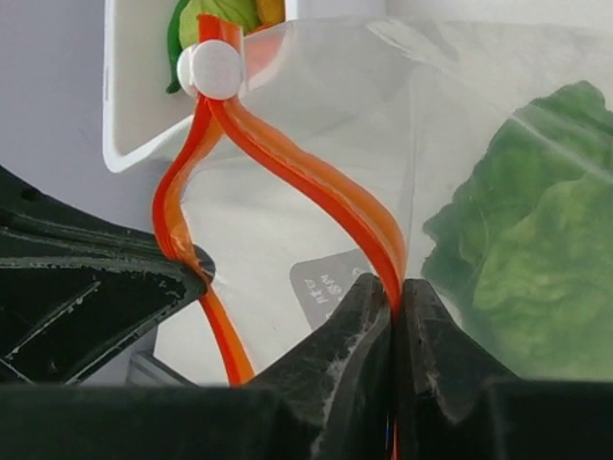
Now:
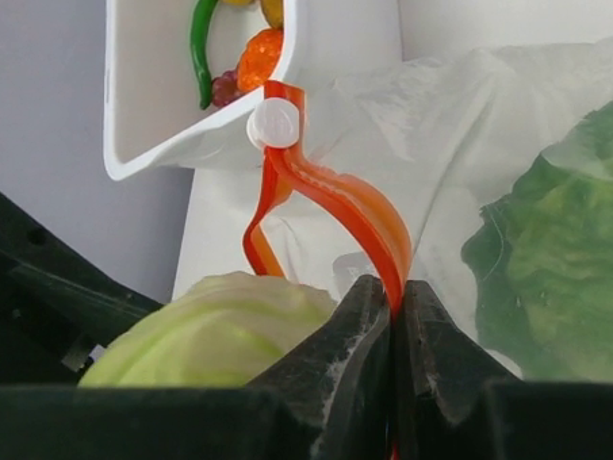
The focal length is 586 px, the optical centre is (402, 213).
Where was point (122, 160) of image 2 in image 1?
[121, 153]
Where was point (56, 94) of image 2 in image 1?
[52, 95]
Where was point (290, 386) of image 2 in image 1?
on the gripper
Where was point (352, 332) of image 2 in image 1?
on the gripper
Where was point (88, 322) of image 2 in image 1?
moved
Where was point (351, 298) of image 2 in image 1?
on the gripper
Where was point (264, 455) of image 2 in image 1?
on the gripper
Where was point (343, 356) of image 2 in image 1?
on the gripper
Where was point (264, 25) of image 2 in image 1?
hidden
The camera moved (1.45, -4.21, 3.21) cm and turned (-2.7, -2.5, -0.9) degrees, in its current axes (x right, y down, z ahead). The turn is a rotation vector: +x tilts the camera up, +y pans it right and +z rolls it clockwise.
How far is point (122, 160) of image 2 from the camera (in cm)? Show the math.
In image 1: (121, 153)
Lens distortion: small
With the camera's turn undone = (121, 153) rotated by (2.7, 2.5, 0.9) degrees = (151, 122)
Disparity in y = 122 - 160 = -38 px
Pixels from centre = 122 - 213 = -91 px
Depth = (focal length * move down - pixels from centre * move ahead) / disparity = (586 * (-4.21) - (-91) * 3.21) / (-38) = (-2467.06 - (-292.11)) / (-38) = -2174.95 / (-38) = 57.2 cm
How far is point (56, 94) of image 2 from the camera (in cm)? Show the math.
In image 1: (52, 95)
Lens distortion: small
With the camera's turn undone = (52, 95) rotated by (2.7, 2.5, 0.9) degrees = (84, 64)
Disparity in y = 64 - 94 = -30 px
Pixels from centre = 64 - 213 = -149 px
Depth = (focal length * move down - pixels from centre * move ahead) / disparity = (586 * (-4.21) - (-149) * 3.21) / (-30) = (-2467.06 - (-478.29)) / (-30) = -1988.77 / (-30) = 66.3 cm
